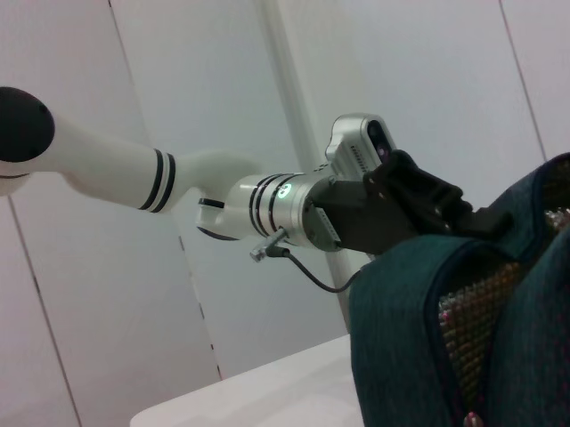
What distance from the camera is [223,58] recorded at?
4.759ft

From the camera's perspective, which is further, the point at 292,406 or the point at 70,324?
the point at 70,324

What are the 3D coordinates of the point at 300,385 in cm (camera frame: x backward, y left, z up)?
(-59.7, -1.0, -18.8)

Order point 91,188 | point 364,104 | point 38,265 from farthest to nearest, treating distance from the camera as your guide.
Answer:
point 38,265, point 364,104, point 91,188

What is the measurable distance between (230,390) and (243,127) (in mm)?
940

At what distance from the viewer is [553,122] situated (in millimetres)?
653

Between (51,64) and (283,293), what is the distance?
0.869m

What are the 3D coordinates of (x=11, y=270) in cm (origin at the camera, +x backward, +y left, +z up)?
(-140.9, 72.4, -14.3)

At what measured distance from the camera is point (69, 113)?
1434mm

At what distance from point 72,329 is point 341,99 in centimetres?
92.8

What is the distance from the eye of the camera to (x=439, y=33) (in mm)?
795

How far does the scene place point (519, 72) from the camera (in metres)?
0.678

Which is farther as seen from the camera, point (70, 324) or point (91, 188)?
point (70, 324)

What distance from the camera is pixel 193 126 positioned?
146.6cm

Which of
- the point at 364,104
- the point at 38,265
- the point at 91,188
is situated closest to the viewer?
the point at 91,188

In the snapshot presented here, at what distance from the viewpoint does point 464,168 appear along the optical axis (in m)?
0.828

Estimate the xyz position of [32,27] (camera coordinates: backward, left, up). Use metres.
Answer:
(-1.415, 0.672, 0.492)

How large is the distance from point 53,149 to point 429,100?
0.610 metres

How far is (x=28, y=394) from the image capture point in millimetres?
1409

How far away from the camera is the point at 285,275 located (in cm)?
152.0

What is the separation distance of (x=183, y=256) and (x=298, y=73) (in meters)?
0.598

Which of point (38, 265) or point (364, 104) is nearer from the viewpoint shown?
point (364, 104)

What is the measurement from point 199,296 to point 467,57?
3.350ft
